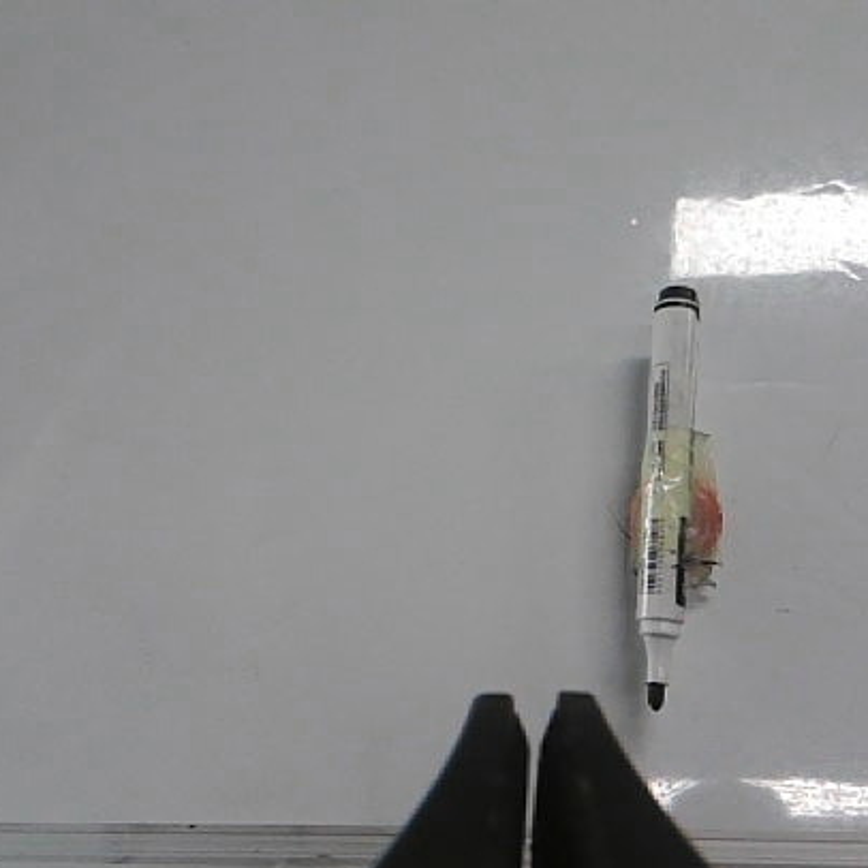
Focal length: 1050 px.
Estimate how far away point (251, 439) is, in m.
0.363
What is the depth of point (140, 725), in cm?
32.8
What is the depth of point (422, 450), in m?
0.360
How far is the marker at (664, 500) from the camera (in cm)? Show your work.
Real size ~ 13.8 cm
Opposite edges: (658, 708), (672, 287)
Size in pixels = sqrt((672 - 658)**2 + (708 - 287)**2) = 421 px
Distance = focal length * real size / size in pixels = 1050 * 13.8 / 421 = 34.4 cm
